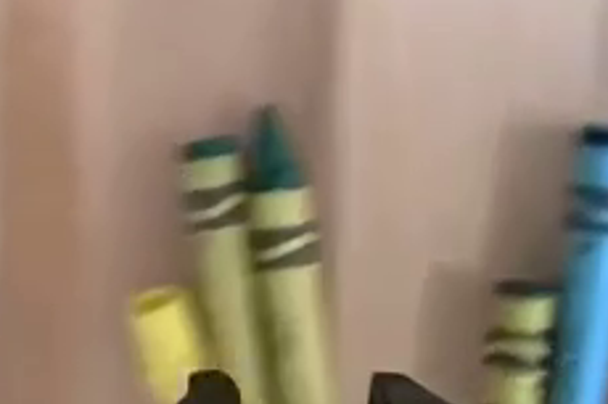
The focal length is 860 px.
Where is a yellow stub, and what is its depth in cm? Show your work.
Pixel: (162, 344)
Edge pixels: (137, 355), (199, 334)
Span in the image = √((199 - 137)² + (355 - 334)²) = 65 px
Physical span ≈ 1.1 cm
Distance = focal length × physical span / span in the image = 860 × 1.1 / 65 = 14.6 cm
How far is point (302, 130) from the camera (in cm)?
13.2
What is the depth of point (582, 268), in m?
0.12
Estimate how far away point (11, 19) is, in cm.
14.0
